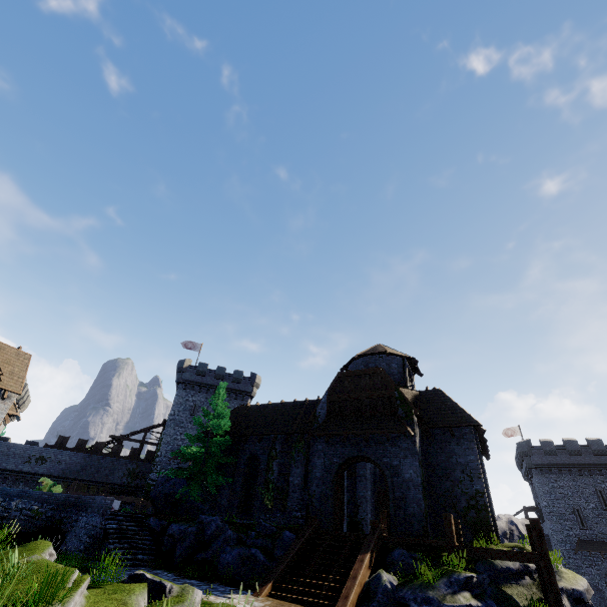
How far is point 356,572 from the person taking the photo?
1102cm

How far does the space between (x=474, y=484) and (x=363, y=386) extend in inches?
311

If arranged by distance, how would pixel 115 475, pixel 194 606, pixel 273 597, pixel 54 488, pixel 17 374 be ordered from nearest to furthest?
pixel 194 606 < pixel 273 597 < pixel 54 488 < pixel 17 374 < pixel 115 475

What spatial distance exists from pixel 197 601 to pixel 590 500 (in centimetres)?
4903

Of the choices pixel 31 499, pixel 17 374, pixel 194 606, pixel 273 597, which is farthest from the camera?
pixel 17 374

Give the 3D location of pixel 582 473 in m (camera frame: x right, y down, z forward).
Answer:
(34.51, 21.35, 38.58)

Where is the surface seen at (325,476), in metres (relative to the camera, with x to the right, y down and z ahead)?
(1.27, 10.15, 18.23)

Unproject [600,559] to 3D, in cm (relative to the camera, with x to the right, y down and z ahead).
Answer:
(3262, 2840, 3399)

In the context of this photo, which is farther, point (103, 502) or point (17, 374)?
point (17, 374)

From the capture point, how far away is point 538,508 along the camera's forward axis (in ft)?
135

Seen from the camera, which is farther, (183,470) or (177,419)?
(177,419)

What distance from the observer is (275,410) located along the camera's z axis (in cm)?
2704

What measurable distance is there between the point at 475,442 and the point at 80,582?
752 inches

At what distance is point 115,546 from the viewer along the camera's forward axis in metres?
14.7

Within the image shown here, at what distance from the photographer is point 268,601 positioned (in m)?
10.3

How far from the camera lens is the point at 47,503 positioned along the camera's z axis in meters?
17.8

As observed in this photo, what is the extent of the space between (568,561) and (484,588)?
3901cm

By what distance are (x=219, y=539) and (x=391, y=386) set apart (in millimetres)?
11979

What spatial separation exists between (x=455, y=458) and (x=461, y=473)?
0.81 m

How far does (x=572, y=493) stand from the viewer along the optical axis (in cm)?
3796

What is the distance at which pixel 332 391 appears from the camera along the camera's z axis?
21.2 meters

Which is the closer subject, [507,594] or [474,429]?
[507,594]

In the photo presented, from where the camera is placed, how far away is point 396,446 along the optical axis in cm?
1743
